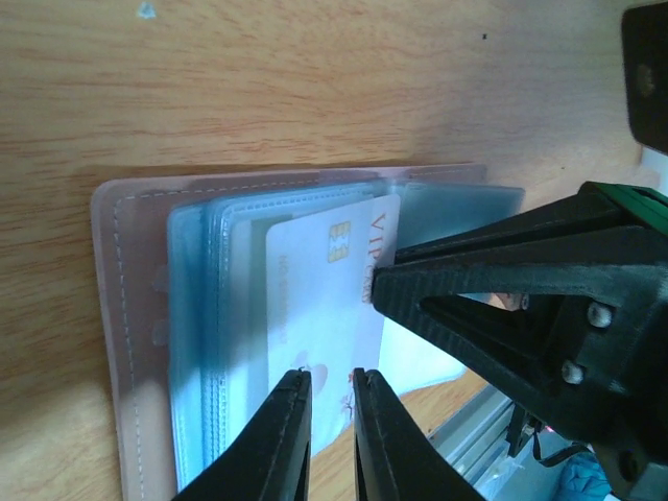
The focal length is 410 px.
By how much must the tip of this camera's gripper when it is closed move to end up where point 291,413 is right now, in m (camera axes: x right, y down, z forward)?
(-0.008, -0.004, -0.022)

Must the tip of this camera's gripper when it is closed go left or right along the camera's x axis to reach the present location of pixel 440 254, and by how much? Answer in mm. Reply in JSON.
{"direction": "right", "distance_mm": 37}

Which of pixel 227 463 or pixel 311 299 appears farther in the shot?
pixel 311 299

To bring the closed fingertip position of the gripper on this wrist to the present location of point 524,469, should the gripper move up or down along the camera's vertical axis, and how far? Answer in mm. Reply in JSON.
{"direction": "down", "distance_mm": 221}

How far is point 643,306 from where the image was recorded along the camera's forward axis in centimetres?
10.3

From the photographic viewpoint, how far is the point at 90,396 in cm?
9.2

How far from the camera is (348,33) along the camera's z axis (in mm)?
110

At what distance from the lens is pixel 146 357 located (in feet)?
0.317

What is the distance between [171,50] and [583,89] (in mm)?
251

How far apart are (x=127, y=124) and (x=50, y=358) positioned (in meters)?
0.050

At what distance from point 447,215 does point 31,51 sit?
4.96 inches

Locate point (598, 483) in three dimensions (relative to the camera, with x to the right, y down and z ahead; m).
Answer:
(0.440, 0.388, 0.665)

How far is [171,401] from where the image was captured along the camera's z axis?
0.335 feet

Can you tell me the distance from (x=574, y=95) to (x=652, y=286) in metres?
0.178

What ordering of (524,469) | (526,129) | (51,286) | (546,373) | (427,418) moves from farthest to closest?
(524,469)
(427,418)
(526,129)
(546,373)
(51,286)

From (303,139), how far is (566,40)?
6.91 inches

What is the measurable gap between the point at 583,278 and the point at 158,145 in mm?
109

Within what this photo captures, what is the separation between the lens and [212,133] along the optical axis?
3.65 inches

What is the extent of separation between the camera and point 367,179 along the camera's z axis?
13.1 centimetres

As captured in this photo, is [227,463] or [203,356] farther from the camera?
[203,356]

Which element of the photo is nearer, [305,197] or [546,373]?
[305,197]

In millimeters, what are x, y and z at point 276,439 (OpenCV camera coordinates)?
(-8, 30, 63)

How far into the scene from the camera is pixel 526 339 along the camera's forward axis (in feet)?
0.466

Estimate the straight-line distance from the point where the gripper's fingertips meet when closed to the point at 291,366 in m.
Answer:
0.026

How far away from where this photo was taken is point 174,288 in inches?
3.56

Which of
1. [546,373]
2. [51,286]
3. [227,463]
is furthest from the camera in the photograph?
[546,373]

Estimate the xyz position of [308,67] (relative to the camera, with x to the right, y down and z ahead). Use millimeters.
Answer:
(-6, -46, 105)
